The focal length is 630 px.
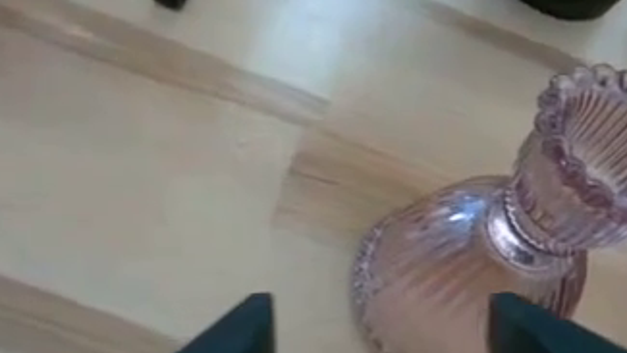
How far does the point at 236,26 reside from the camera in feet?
0.80

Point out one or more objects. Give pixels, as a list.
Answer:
- pink glass holder (514, 263)

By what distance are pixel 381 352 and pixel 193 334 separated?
0.178 ft

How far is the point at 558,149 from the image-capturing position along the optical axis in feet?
0.38

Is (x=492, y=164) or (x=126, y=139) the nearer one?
(x=126, y=139)

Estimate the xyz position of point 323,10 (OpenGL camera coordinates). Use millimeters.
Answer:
(4, 66, -256)

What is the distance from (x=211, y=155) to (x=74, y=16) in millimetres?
75

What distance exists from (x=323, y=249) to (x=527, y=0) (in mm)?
162

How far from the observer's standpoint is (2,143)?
199 mm

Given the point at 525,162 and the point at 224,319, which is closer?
the point at 224,319

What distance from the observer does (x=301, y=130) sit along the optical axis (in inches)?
8.73

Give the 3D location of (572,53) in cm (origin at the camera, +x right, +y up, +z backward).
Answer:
(11.1, 5.3, -27.0)

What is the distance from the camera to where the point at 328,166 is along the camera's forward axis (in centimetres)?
21.6

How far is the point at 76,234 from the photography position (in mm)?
187

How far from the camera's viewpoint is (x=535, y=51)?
0.27m

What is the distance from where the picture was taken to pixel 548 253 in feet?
0.45

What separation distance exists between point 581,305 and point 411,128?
0.09 m

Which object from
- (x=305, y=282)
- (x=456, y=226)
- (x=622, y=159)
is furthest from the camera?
(x=305, y=282)
